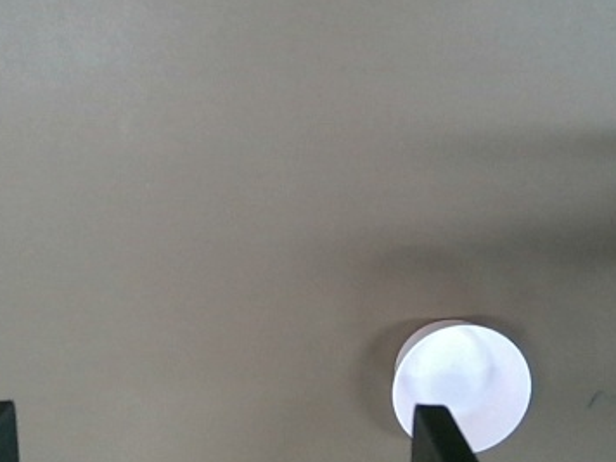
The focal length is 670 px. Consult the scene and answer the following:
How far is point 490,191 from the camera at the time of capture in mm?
594

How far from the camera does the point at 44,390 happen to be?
60.3cm

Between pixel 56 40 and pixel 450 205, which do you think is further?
pixel 450 205

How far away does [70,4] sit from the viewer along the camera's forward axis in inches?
20.83

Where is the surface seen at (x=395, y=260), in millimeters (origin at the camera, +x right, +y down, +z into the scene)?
(76, 25, 601)

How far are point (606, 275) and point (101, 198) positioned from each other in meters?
0.451

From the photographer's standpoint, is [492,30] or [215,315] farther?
[215,315]

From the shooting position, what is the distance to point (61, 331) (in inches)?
23.30

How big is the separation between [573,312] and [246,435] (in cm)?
31.7

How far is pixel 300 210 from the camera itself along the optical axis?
0.584m

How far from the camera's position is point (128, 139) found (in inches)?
21.97

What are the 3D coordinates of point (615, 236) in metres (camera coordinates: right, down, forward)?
(0.269, 0.004, 0.611)

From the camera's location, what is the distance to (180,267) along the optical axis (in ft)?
1.926

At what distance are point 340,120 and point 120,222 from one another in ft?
0.685

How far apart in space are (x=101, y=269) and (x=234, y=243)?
0.120 meters

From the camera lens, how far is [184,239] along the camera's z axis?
0.582 metres

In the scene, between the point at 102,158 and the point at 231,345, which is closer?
the point at 102,158

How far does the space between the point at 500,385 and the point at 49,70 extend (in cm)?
47.6

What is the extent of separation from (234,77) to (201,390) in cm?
28.3

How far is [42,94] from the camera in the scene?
54.4cm

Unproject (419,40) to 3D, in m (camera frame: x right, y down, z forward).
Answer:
(0.092, -0.159, 0.559)
